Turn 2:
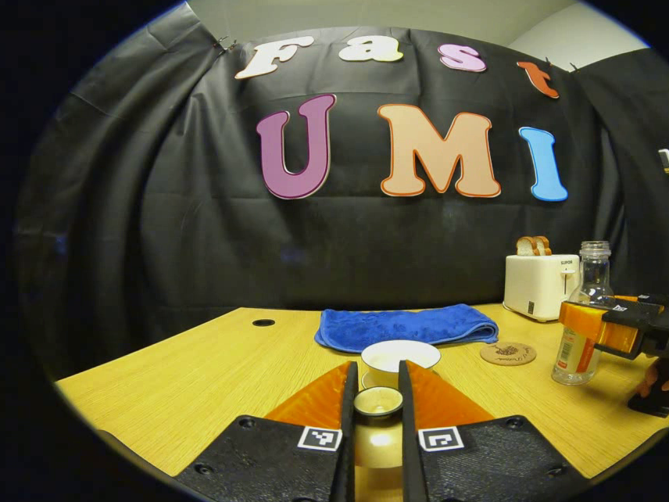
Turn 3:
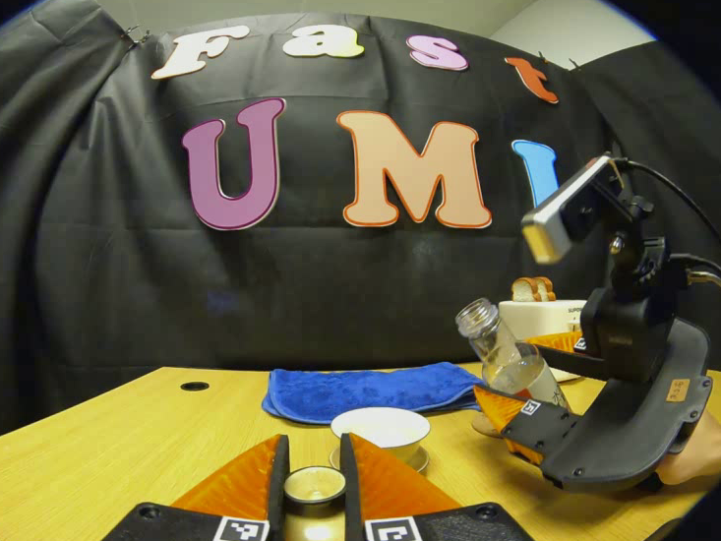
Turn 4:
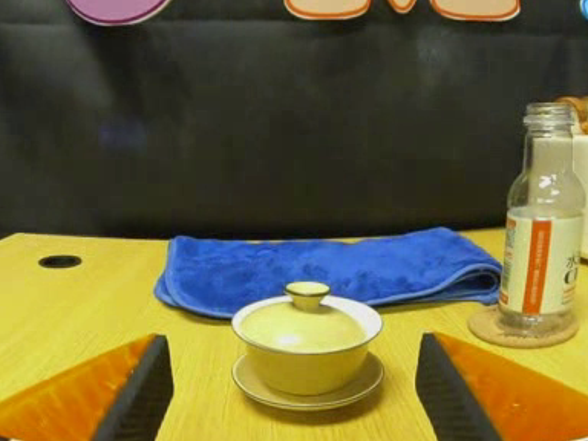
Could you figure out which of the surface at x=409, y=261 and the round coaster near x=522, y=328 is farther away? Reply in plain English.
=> The surface at x=409, y=261 is further.
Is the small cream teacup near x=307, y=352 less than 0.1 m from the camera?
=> no
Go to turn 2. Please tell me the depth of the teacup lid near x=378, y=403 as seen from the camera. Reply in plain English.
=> The depth is 0.099 m.
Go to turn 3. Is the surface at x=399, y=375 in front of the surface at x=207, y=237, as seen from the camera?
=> yes
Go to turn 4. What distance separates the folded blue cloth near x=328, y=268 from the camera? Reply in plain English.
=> 0.472 m from the camera.
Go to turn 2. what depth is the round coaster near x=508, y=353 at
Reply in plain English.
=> About 0.286 m.
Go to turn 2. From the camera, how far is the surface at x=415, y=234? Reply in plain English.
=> 0.627 m, roughly.
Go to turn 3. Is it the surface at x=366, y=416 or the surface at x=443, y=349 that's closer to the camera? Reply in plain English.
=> That's the surface at x=366, y=416.
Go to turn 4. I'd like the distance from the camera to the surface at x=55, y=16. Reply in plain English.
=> Depth: 0.589 m.
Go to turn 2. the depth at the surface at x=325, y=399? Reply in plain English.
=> The depth is 0.101 m.
